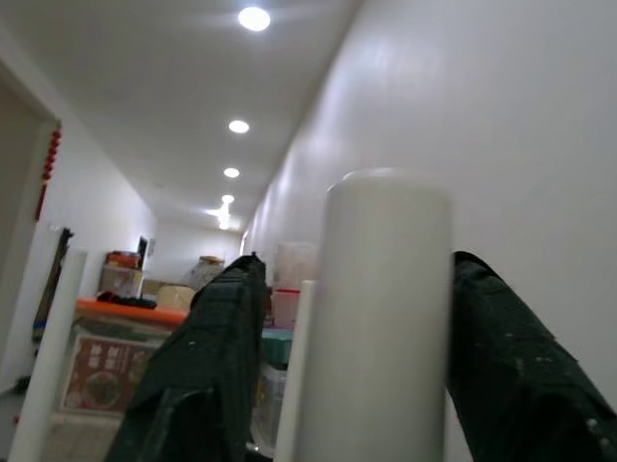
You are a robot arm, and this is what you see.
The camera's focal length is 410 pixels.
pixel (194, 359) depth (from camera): 6 cm
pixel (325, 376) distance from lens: 8 cm
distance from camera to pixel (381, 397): 7 cm
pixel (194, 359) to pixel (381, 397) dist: 3 cm
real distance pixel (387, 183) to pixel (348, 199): 1 cm
